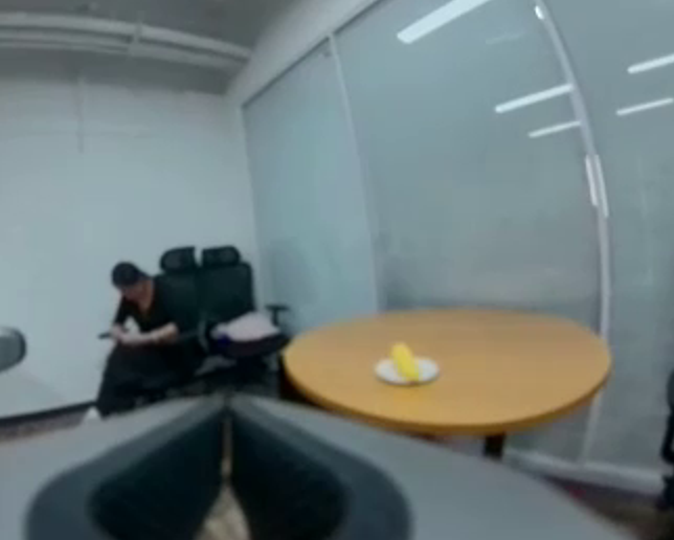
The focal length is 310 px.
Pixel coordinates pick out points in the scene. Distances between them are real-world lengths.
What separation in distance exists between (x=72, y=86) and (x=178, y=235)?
1.571 metres

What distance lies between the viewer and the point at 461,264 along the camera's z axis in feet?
4.988

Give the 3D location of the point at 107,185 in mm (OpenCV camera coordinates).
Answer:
(-1697, -651, 1888)

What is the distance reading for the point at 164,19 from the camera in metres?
1.999

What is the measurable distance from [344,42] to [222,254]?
5.761 feet

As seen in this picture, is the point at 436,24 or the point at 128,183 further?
the point at 128,183

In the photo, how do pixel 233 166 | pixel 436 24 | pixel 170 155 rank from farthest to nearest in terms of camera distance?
pixel 233 166
pixel 170 155
pixel 436 24

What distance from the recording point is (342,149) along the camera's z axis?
1871mm

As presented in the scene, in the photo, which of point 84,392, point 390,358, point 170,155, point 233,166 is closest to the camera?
point 390,358

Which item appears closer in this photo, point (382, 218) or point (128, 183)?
point (382, 218)

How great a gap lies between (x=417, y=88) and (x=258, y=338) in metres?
1.864

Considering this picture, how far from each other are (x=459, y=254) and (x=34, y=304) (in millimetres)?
2629

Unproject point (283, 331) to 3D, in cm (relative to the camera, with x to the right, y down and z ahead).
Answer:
(-41.6, 50.6, 253.9)

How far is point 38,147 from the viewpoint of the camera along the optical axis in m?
1.495

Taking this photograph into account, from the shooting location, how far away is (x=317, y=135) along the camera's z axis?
6.519 feet

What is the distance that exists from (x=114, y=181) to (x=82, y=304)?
3.285 ft

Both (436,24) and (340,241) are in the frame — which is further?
(340,241)

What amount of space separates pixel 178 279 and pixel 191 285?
0.334 ft

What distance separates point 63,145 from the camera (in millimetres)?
1634

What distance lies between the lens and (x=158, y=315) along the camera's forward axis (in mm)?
1626

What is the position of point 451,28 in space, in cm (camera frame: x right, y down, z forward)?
(61.1, -108.8, 129.6)

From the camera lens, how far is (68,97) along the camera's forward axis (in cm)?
163.0

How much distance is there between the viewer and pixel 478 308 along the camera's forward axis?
1491 mm
